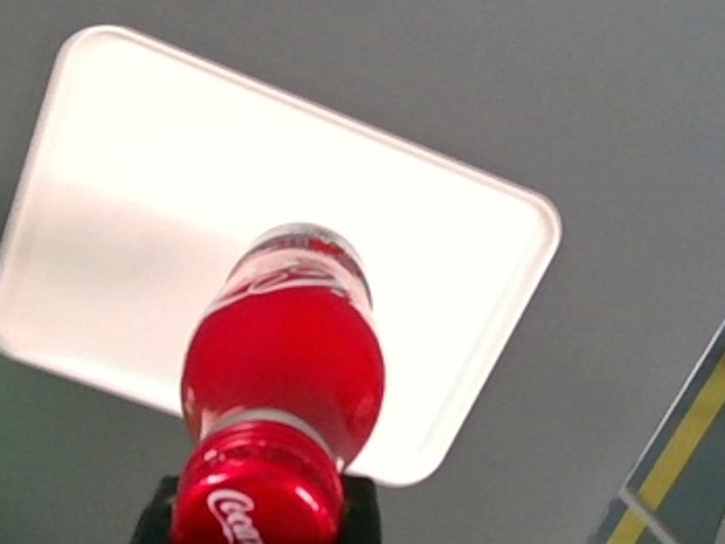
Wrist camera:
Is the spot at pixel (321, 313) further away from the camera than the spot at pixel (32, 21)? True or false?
false
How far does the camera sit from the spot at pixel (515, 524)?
679mm
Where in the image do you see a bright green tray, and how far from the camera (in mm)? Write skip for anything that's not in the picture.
skip
